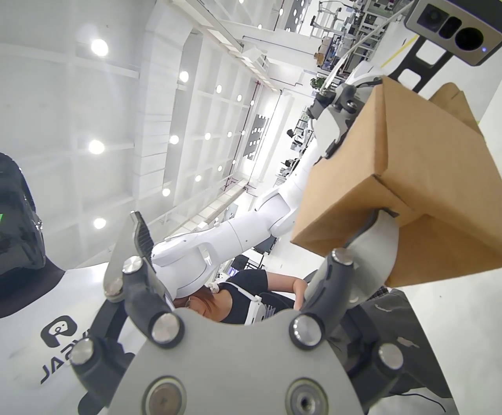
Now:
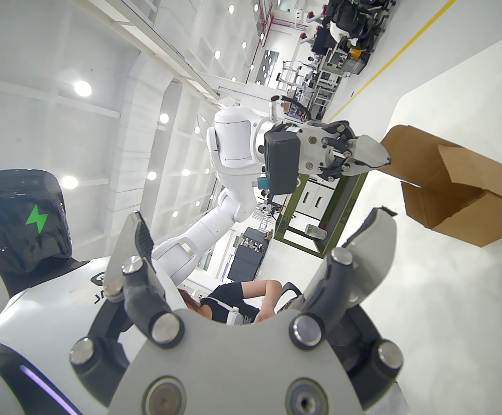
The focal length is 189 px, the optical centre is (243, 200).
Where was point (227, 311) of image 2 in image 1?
[249, 300]
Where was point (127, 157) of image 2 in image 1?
[148, 120]
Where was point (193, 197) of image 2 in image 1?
[215, 162]
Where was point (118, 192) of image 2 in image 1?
[142, 157]
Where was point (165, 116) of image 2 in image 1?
[185, 73]
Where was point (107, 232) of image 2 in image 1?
[135, 195]
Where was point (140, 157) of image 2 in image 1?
[161, 120]
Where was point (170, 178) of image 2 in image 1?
[192, 142]
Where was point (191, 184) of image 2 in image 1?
[214, 148]
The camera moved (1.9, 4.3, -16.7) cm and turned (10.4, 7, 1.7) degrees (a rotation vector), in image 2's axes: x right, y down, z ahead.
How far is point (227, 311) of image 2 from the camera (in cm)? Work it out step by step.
Match in image 1: (249, 300)
Lens distortion: small
With the camera's turn undone = (249, 300) rotated by (-10.4, -7, -1.7) degrees = (229, 350)
Disparity in y = 350 - 311 = 39 px
Pixels from centre = 350 - 200 = 150 px
Depth = (focal length × move down - pixels from centre × move ahead) / disparity = (189 × 4.3 - 150 × (-16.7)) / 39 = (812.7 - (-2505)) / 39 = 3317.7 / 39 = 85.1 cm
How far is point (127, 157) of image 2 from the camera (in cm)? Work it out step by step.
Match in image 1: (148, 120)
Lens distortion: small
With the camera's turn undone = (148, 120) rotated by (-10.4, -7, -1.7) degrees = (122, 157)
Disparity in x = 122 - 127 = -5 px, too small to triangulate
Estimated depth ≈ 396.4 cm
